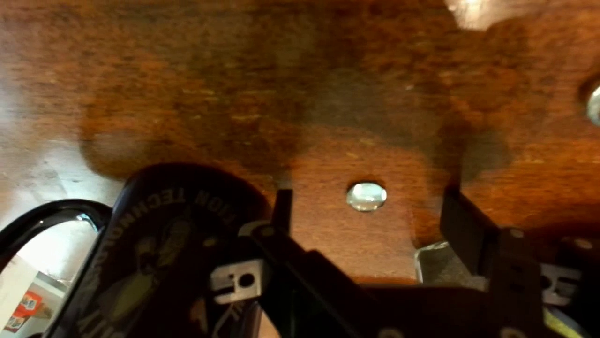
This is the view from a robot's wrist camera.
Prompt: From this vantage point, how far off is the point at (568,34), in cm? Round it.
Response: 10

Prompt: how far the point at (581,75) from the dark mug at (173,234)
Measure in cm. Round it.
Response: 15

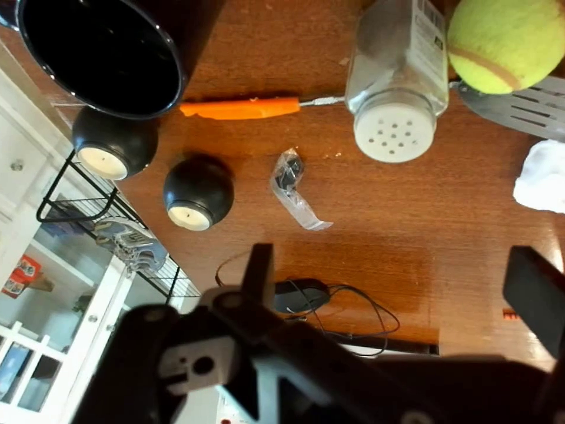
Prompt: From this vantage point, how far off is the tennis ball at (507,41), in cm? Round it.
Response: 21

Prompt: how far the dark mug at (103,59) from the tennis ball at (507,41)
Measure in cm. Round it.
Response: 22

